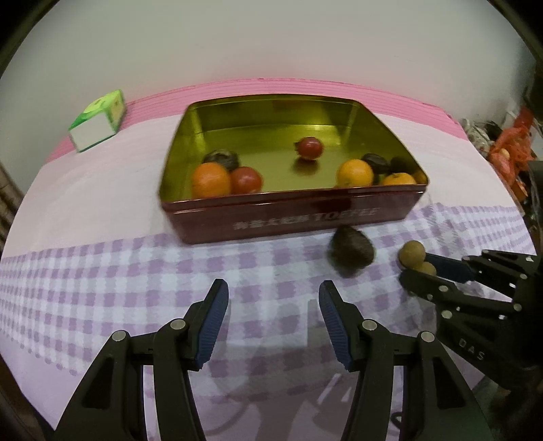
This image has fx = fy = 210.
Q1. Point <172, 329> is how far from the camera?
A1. 70 mm.

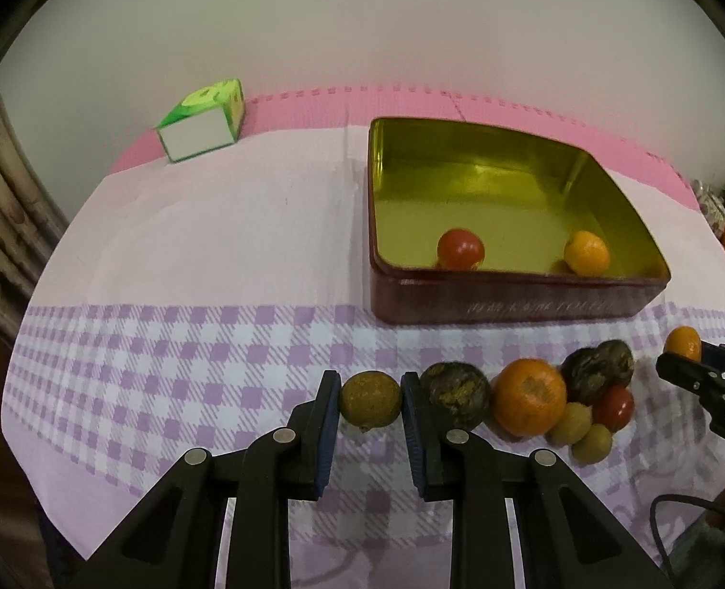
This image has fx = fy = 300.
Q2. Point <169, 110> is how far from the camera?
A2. 386 mm.

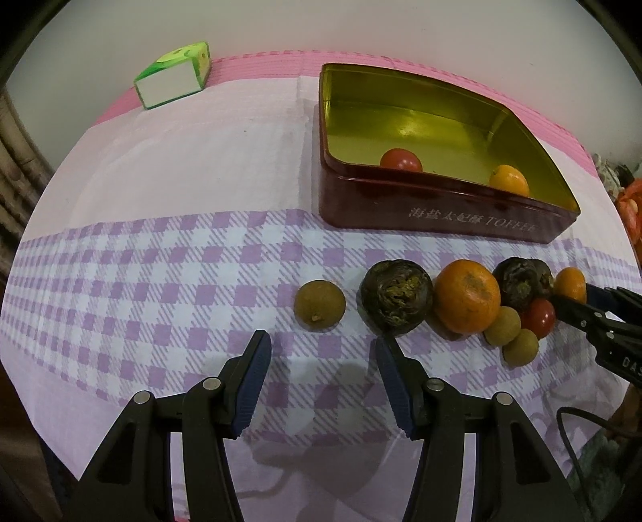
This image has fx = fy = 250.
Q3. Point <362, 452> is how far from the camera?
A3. 100 mm.

